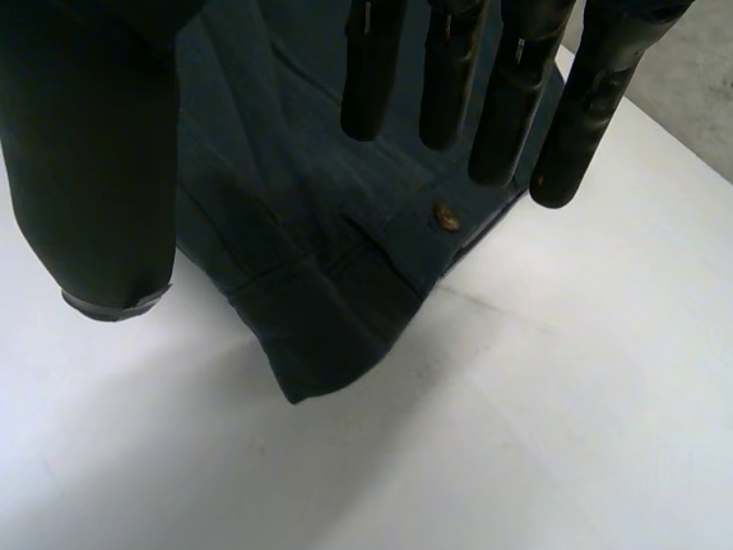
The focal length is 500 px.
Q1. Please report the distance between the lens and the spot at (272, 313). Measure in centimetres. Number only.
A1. 20.2

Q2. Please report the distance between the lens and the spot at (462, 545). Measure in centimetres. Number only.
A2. 18.8

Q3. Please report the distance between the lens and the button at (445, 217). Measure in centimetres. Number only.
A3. 29.4

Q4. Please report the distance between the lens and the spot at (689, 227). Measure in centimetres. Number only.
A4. 45.0

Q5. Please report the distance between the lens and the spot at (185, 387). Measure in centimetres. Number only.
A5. 18.2

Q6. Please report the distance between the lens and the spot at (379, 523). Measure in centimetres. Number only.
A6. 18.0

